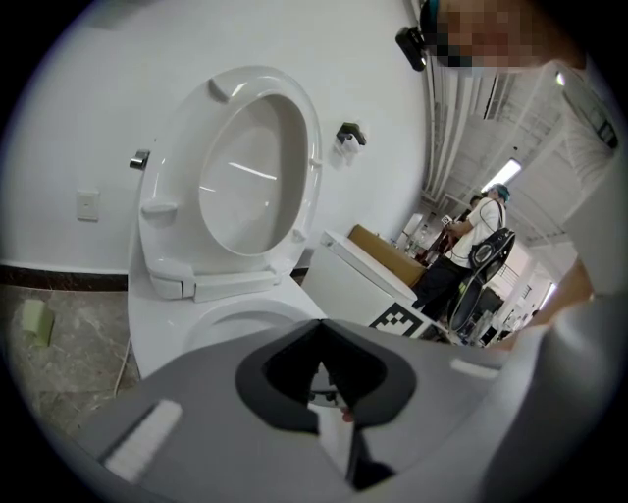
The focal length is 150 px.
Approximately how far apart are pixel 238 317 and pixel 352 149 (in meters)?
0.94

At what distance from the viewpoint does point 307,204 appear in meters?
0.36

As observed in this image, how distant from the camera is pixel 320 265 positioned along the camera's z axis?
911 millimetres

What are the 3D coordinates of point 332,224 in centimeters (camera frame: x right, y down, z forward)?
(13.8, -21.6, 119.7)

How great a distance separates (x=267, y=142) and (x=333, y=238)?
0.65 m

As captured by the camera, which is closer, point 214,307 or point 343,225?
point 214,307

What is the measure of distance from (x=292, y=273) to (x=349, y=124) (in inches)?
43.13

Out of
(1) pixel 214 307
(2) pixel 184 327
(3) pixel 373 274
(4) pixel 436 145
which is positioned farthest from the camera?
(4) pixel 436 145

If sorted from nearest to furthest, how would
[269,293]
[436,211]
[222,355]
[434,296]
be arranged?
1. [222,355]
2. [269,293]
3. [434,296]
4. [436,211]

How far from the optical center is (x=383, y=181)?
4.592ft

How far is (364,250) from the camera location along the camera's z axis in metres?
1.44

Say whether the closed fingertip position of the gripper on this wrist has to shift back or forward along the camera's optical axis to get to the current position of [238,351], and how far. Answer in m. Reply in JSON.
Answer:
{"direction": "back", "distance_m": 0.048}

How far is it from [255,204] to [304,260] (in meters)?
0.92

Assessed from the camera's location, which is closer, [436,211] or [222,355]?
[222,355]

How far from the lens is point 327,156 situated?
751 mm

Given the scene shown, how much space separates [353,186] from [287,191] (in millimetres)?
927

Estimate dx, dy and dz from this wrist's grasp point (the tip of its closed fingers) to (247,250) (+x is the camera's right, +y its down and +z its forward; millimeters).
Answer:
(-153, -55, 192)

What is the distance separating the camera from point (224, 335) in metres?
0.30

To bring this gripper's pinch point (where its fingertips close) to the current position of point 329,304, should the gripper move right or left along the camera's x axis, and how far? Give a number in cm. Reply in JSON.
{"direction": "right", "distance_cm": 7.7}

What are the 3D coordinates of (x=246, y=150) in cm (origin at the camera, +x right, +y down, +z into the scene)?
(-13.6, -19.8, 24.5)

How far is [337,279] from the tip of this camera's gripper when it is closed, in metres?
0.75

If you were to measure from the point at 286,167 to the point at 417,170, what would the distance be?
2782mm

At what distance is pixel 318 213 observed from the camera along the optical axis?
39.12 inches

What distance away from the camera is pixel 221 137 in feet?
0.62

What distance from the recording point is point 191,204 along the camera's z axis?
164 mm

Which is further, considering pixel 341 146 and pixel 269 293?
pixel 341 146

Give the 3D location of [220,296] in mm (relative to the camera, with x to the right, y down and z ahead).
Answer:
(-175, 84, 239)
